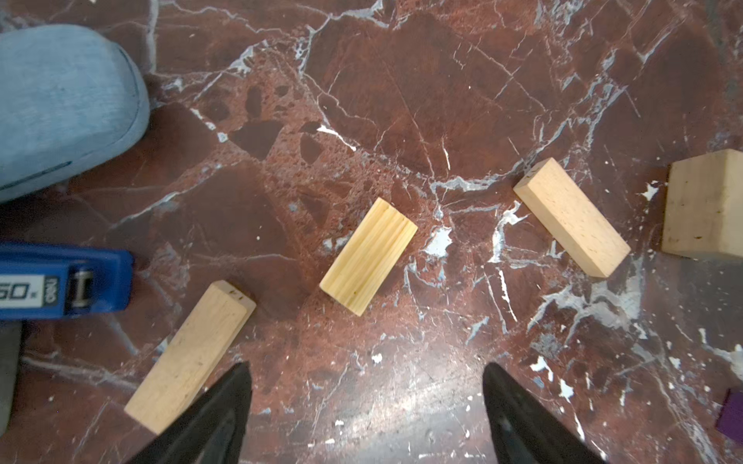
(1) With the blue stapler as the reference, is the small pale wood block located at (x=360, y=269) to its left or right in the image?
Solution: right
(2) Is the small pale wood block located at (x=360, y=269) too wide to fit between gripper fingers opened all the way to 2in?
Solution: no
